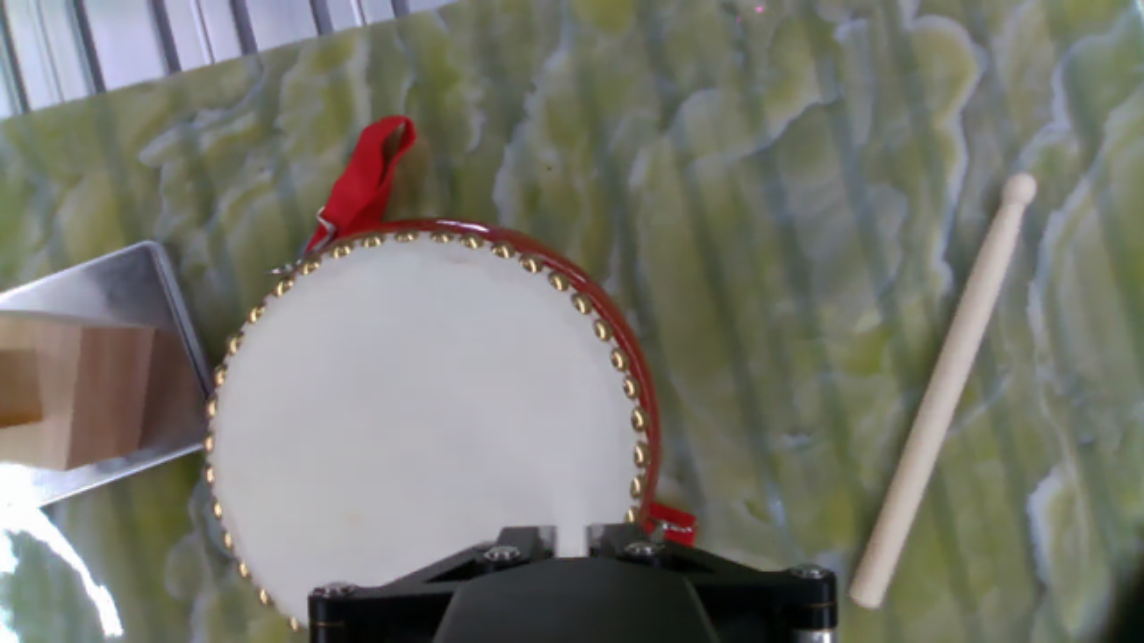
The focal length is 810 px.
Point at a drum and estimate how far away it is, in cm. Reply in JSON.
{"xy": [431, 408], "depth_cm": 29.6}
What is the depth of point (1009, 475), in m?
0.410
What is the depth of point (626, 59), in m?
0.409
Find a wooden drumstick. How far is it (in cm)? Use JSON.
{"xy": [987, 275], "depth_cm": 39.7}
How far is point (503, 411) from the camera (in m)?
0.297
